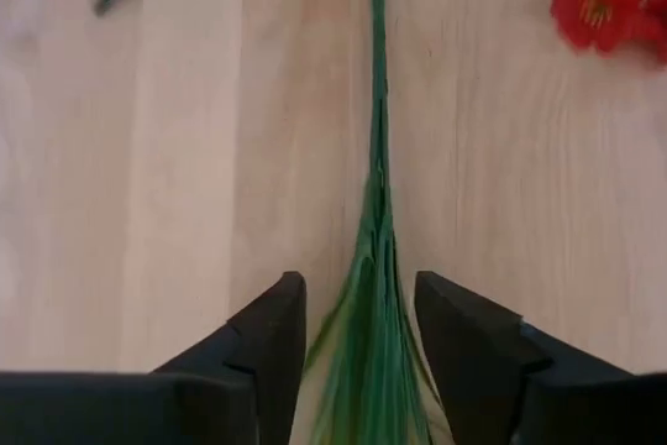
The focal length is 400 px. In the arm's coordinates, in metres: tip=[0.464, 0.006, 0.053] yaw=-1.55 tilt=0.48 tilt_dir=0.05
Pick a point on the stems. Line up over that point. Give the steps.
Stems: at (376, 357)
Spot straight below the gripper: (353, 292)
Error right in the image ≈ 0.008 m
Error up in the image ≈ -0.024 m
Image right, in the arm's axes = (cos(yaw), sin(yaw)) = (cos(-1.55), sin(-1.55)) = (0.021, -1.000)
Image up, in the arm's axes = (-sin(yaw), cos(yaw)) = (1.000, 0.021)
Move = error right × image right + error up × image up = 0.008 × (0.021, -1.000) + (-0.024) × (1.000, 0.021) = (-0.024, -0.009) m
Target = tip + move = (0.464, 0.006) + (-0.024, -0.009) = (0.440, -0.003) m
Distance to move = √((-0.024)² + (-0.009)²) = 0.026 m
Lined up already (within 0.02 m)? 0.026 ≥ 0.02, so no
